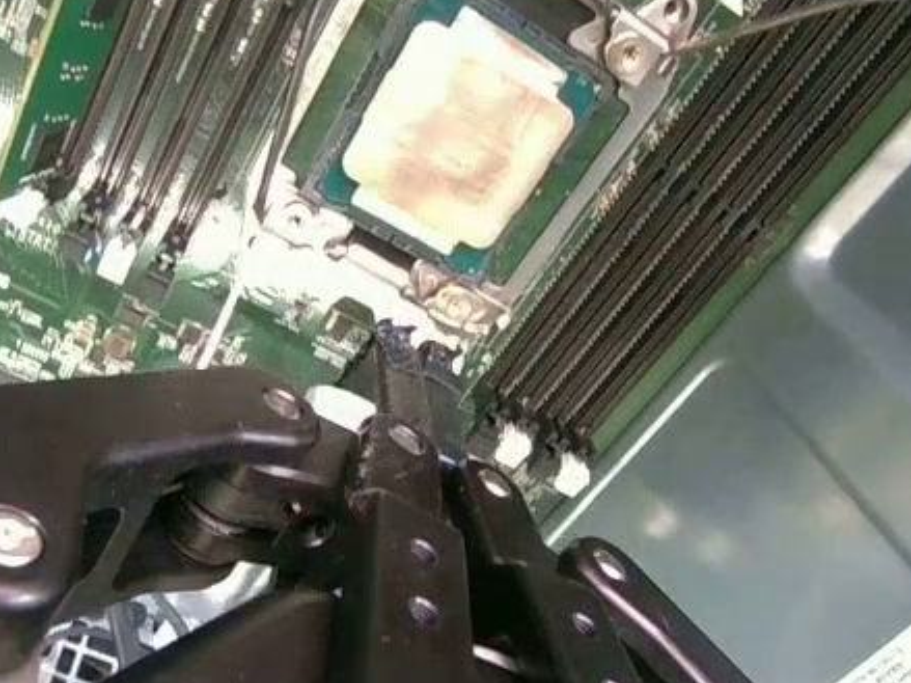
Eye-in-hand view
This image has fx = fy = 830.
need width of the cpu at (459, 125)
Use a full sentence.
The cpu at (459, 125) is approximately 1.7 inches in width.

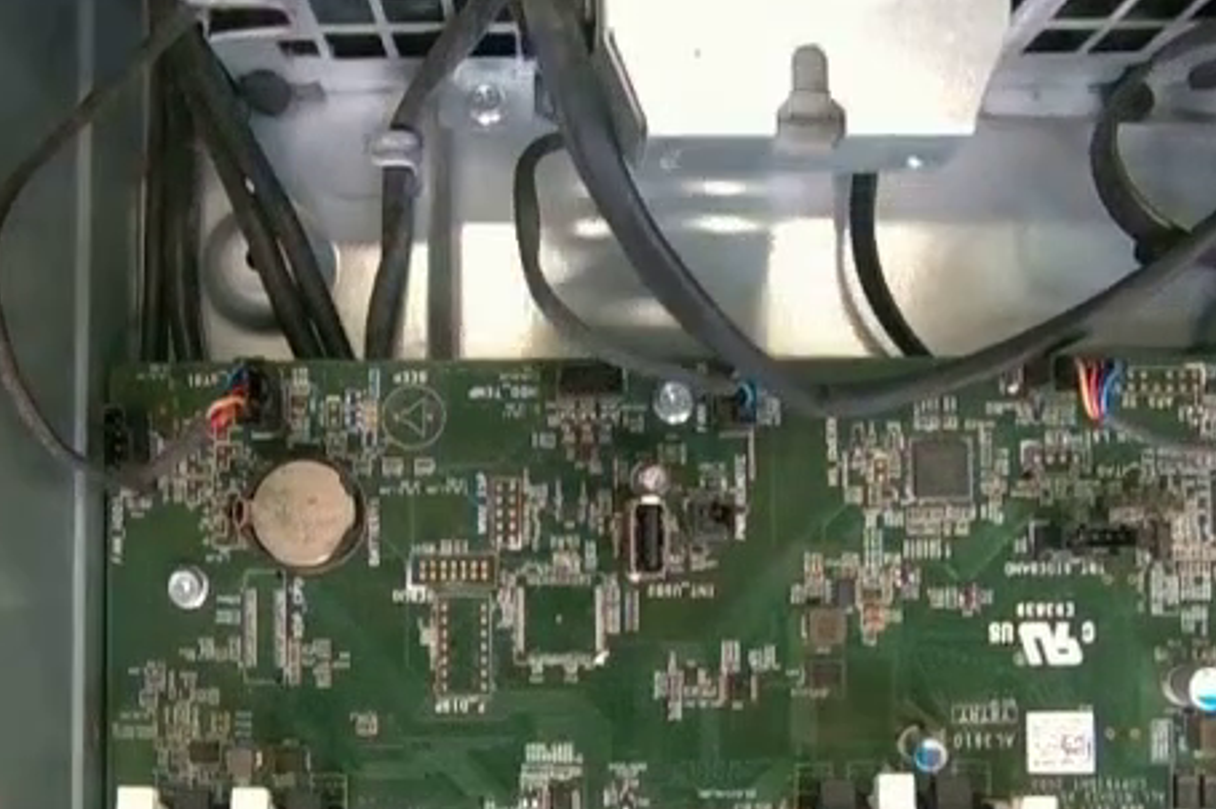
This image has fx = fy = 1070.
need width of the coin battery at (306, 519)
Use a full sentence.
The coin battery at (306, 519) is approximately 0.8 inches in width.

